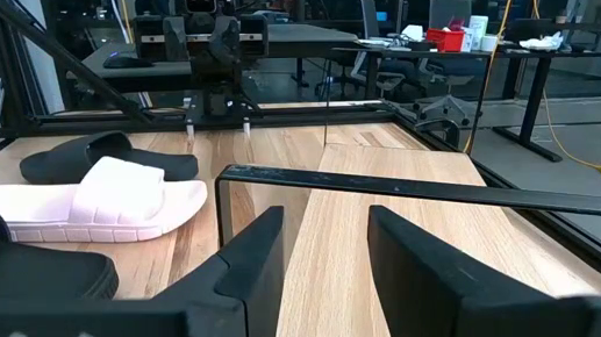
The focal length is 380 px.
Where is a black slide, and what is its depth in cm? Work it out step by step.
Pixel: (59, 166)
Edge pixels: (23, 159), (190, 154)
Size in pixels = sqrt((190 - 23)^2 + (159 - 154)^2) = 167 px
Physical size ≈ 23.1 cm
Depth = focal length * physical size / size in pixels = 380 * 23.1 / 167 = 52.6 cm
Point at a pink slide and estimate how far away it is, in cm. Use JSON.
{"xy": [123, 207], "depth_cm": 38.4}
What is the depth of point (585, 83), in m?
4.489
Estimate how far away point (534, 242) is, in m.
0.392
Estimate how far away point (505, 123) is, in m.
3.693
